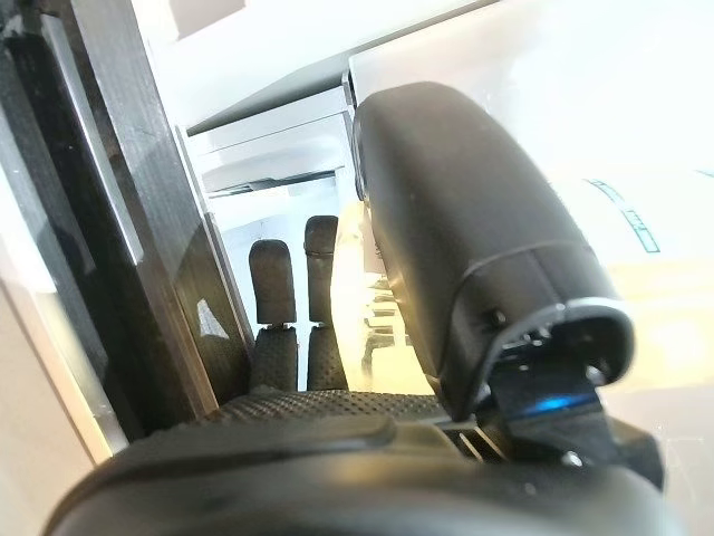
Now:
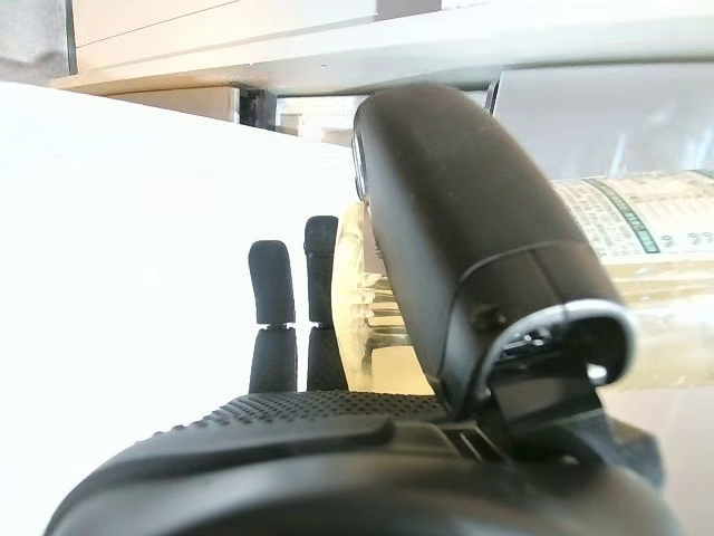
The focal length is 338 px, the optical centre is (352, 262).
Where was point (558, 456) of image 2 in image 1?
on the gripper
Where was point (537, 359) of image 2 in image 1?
on the gripper
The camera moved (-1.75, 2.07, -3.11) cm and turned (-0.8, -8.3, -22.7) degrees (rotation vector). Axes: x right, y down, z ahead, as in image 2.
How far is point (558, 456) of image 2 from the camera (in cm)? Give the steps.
In image 1: it moves with the camera, so can't triangulate
Depth ≈ 4.6 cm
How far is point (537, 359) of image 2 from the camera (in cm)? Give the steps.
In image 1: it moves with the camera, so can't triangulate
Depth ≈ 5.1 cm
